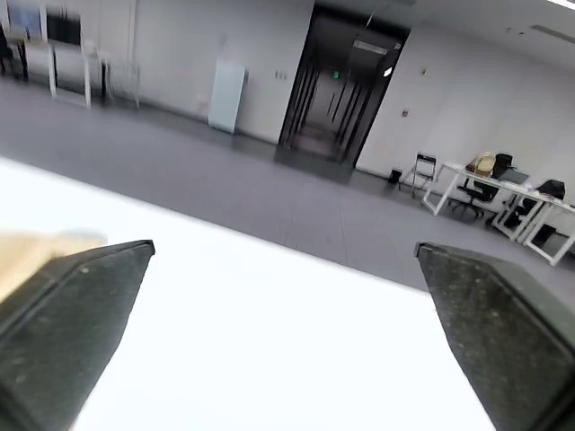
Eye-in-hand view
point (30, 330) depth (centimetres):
5
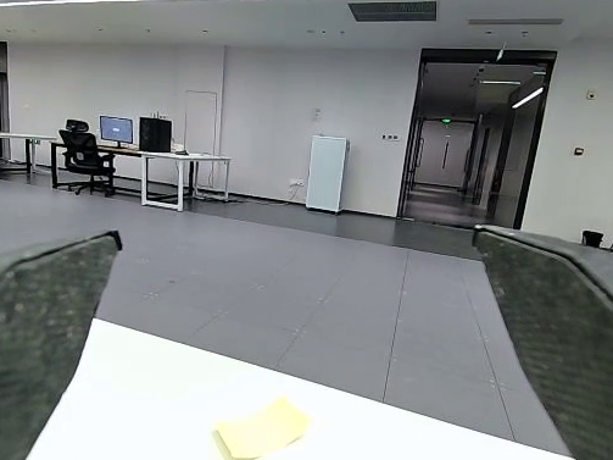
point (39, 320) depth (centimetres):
7
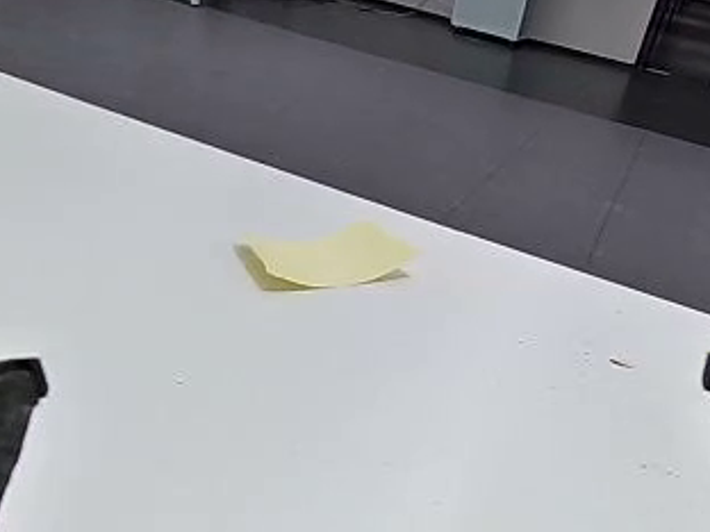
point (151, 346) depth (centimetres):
30
